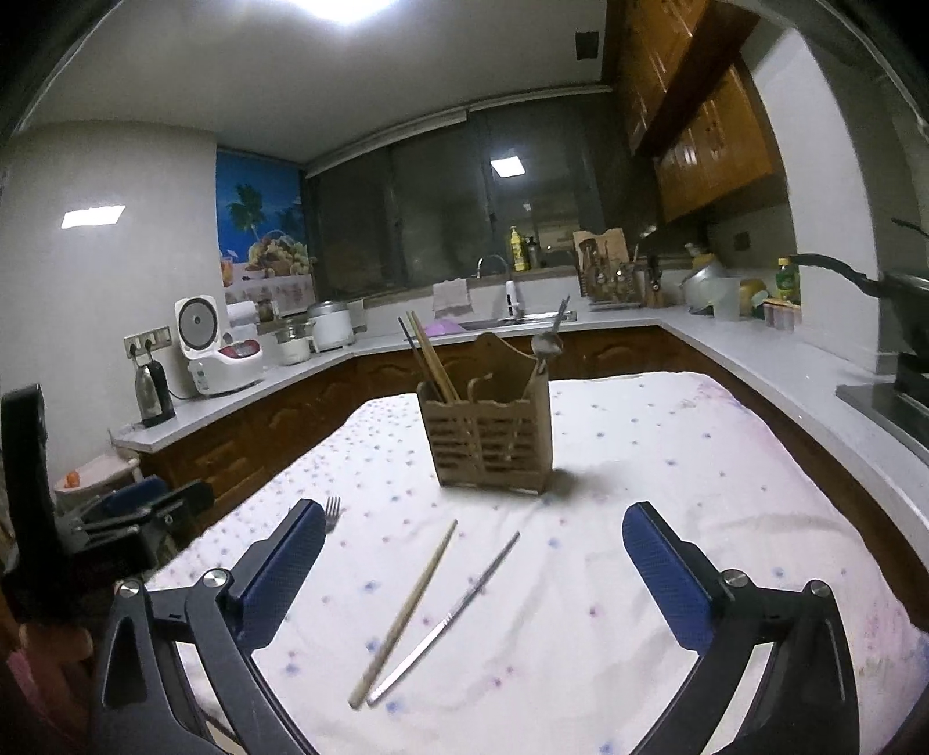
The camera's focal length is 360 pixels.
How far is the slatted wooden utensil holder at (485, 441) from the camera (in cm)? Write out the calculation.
Physical span: about 18.5 cm
Edge pixels: (480, 337), (488, 486)
Span in the image = sqrt((488 - 480)^2 + (486 - 337)^2) = 149 px
Depth = focal length * physical span / span in the image = 360 * 18.5 / 149 = 44.7 cm
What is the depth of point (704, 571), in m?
0.064
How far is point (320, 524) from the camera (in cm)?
10.1
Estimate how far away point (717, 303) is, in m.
1.048
